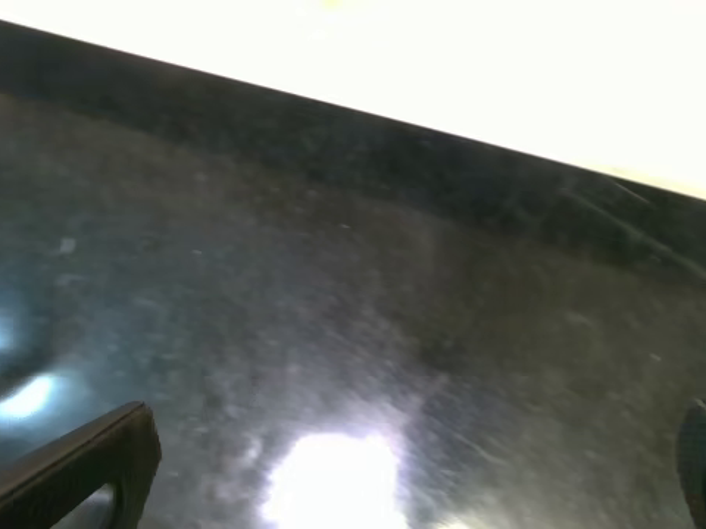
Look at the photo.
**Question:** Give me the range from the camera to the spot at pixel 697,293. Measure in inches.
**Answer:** 10.6 inches, roughly.

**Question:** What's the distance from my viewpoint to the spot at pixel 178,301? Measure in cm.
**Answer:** Close to 32.1 centimeters.

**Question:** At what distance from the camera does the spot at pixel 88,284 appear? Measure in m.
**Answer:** Its depth is about 0.335 meters.

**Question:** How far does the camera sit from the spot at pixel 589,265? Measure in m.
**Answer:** Close to 0.281 meters.

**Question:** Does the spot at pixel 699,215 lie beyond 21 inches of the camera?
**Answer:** Nope

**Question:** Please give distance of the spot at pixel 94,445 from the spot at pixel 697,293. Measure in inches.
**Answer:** Somewhere around 12.2 inches.

